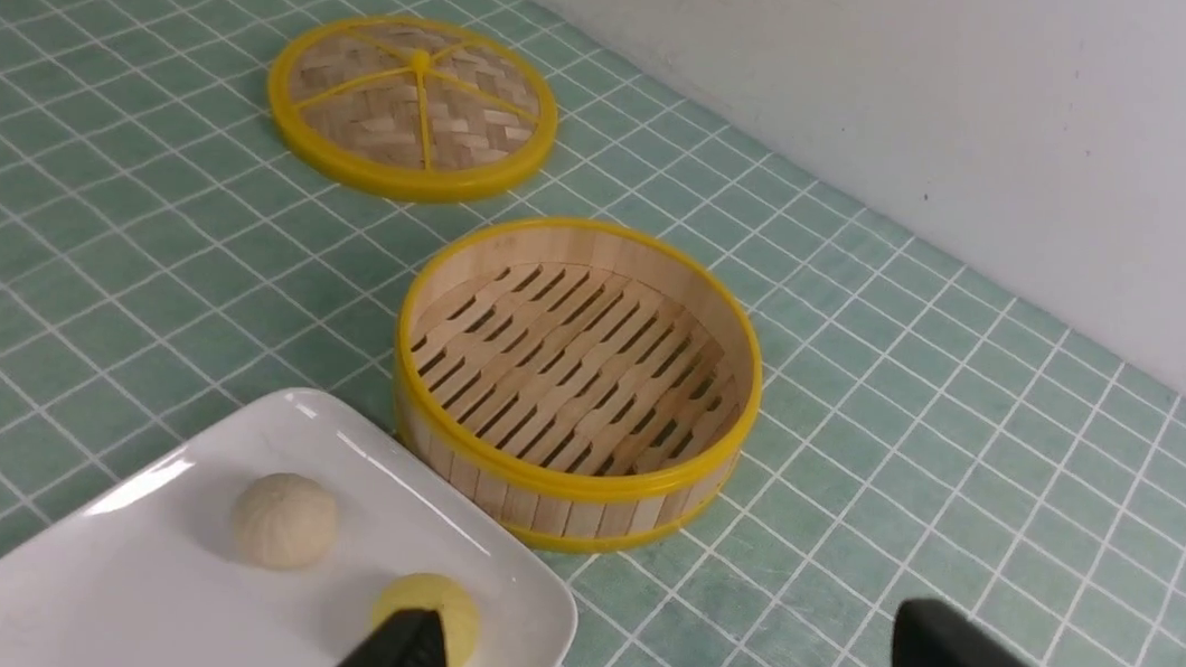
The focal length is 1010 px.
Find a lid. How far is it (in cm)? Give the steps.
Pixel: (413, 109)
Endpoints: (270, 81), (554, 138)
Span in pixels = √((554 − 270)² + (138 − 81)²) = 290 px
Physical span ≈ 22.1 cm
Distance from the camera = focal length × physical span / span in pixels = 1010 × 22.1 / 290 = 77.0 cm
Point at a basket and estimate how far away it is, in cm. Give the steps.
Pixel: (577, 346)
Endpoints: (431, 261), (719, 488)
Span in pixels = √((719 − 431)² + (488 − 261)²) = 367 px
Physical span ≈ 22.7 cm
Distance from the camera = focal length × physical span / span in pixels = 1010 × 22.7 / 367 = 62.5 cm
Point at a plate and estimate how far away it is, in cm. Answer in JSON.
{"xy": [125, 648], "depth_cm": 49.6}
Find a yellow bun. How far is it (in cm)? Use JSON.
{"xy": [423, 590], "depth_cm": 50.6}
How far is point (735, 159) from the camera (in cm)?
89.3
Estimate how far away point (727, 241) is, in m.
0.815
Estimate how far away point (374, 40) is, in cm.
82.7
